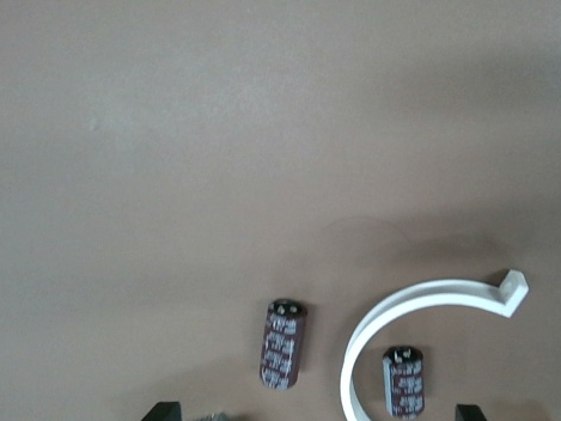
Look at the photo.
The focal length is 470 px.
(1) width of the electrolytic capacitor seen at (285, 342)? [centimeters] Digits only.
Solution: 2.9
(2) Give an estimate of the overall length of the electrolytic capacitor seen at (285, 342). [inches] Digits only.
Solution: 2.7
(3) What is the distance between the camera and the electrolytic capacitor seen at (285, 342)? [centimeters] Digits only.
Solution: 33.2
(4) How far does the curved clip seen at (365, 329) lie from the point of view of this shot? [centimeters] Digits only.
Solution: 32.9
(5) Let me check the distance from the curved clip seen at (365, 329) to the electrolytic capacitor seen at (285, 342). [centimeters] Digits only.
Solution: 5.8
